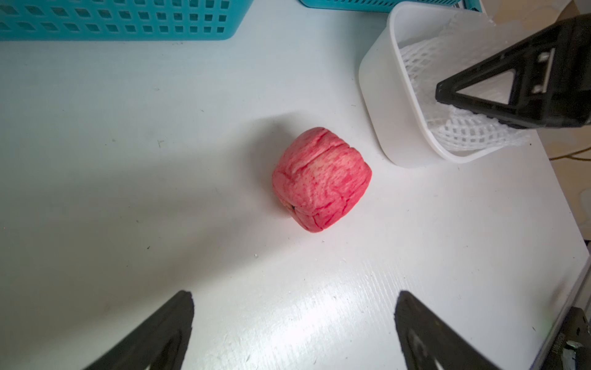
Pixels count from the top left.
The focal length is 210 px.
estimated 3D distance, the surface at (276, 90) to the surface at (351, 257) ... 17.0 centimeters
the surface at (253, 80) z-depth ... 19.6 centimeters
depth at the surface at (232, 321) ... 15.4 centimeters
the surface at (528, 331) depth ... 29.2 centimeters
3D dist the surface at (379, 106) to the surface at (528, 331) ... 37.2 centimeters
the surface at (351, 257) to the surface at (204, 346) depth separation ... 5.8 centimeters
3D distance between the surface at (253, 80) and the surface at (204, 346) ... 20.7 centimeters
